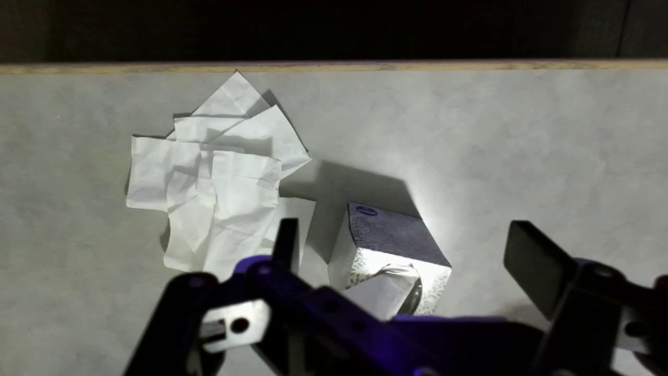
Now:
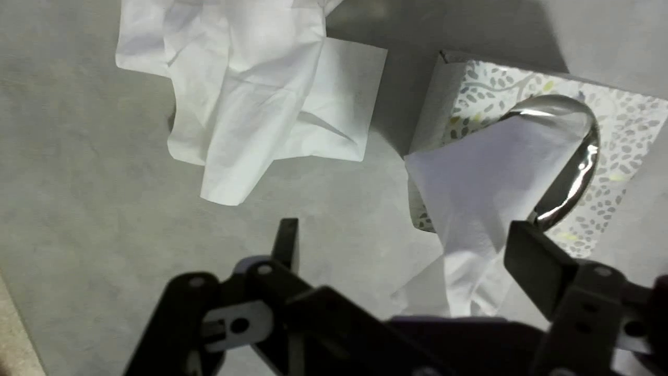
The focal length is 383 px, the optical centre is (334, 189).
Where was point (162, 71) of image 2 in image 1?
[160, 208]
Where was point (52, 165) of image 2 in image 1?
[57, 266]
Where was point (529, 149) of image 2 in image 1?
[386, 295]
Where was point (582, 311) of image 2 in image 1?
on the gripper
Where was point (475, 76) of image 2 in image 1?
[361, 255]
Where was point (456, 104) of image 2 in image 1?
[353, 267]
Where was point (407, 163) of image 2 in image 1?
hidden
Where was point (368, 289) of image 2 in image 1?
hidden
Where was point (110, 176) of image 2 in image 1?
[107, 273]
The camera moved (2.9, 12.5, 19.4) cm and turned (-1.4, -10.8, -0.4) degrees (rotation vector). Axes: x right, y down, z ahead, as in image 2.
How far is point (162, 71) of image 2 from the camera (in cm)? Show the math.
In image 1: (160, 208)
Lens distortion: small
Without the rotation = (160, 208) rotated by (1.4, 10.8, 0.4) degrees = (241, 197)
Disparity in y = 197 - 71 = 126 px
Pixels from centre = 197 - 189 = 8 px
Depth = (focal length × move down - pixels from centre × move ahead) / disparity = (383 × 12.5 - 8 × 19.4) / 126 = (4787.5 - 155.2) / 126 = 4632.3 / 126 = 36.8 cm
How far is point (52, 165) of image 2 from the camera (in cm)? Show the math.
In image 1: (57, 266)
Lens distortion: small
Without the rotation = (57, 266) rotated by (1.4, 10.8, 0.4) degrees = (155, 247)
Disparity in x = 155 - 52 = 103 px
Pixels from centre = 155 - 334 = -179 px
Depth = (focal length × move right - pixels from centre × move ahead) / disparity = (383 × 2.9 - (-179) × 19.4) / 103 = (1110.7 - (-3472.6)) / 103 = 4583.3 / 103 = 44.5 cm
